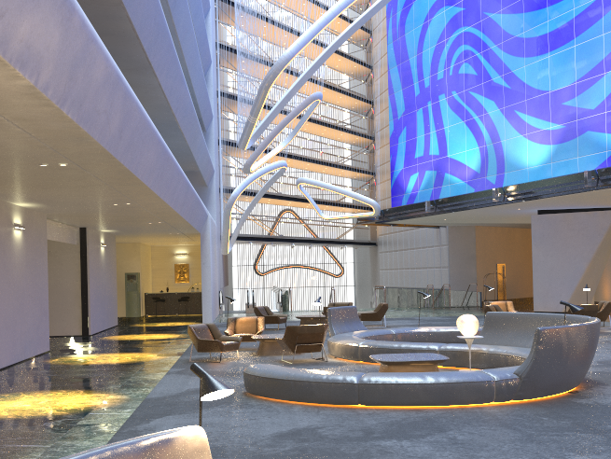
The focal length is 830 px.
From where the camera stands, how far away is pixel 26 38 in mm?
6542

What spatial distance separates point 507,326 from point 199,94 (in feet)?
65.3

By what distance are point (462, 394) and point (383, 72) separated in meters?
49.8

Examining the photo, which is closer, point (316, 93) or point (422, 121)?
point (316, 93)

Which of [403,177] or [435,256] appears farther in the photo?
[435,256]

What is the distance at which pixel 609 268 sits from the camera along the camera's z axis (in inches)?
1581

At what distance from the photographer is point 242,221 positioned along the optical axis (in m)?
36.4

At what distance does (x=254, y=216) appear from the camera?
4684 centimetres

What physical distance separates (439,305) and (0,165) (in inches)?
1507

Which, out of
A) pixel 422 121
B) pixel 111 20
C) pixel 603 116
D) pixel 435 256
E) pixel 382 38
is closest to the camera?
pixel 111 20

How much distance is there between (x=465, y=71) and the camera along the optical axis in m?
35.5

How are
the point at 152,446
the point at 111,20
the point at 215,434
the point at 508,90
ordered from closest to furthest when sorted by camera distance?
the point at 152,446
the point at 215,434
the point at 111,20
the point at 508,90

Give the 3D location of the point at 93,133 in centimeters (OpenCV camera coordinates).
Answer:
(-252, -114, 981)

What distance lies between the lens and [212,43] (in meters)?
39.4

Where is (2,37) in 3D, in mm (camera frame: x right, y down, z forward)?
(-2237, -1413, 6078)

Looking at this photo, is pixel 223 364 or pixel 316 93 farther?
pixel 316 93

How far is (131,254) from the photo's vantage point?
126 ft

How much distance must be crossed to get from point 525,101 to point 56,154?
23968mm

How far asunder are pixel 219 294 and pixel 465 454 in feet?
104

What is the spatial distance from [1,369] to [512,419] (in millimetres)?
10803

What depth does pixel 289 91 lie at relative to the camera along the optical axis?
28518mm

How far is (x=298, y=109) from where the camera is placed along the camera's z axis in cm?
2988

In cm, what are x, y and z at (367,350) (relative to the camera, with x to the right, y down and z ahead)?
(117, 231, 1579)
